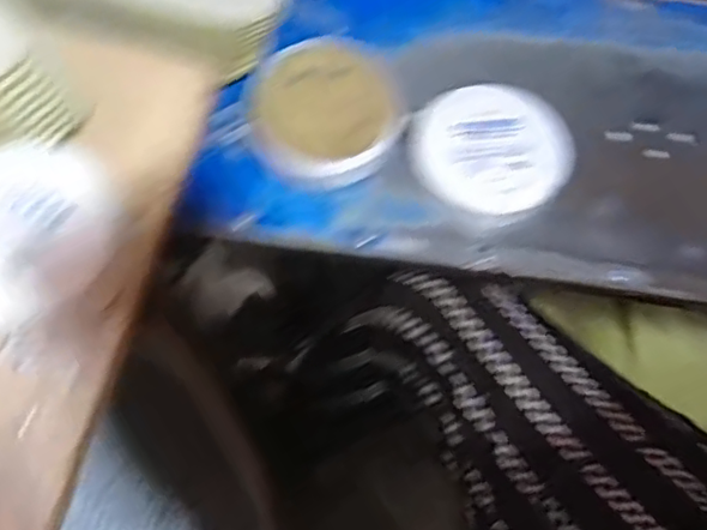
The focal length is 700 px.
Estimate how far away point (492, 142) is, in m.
0.473
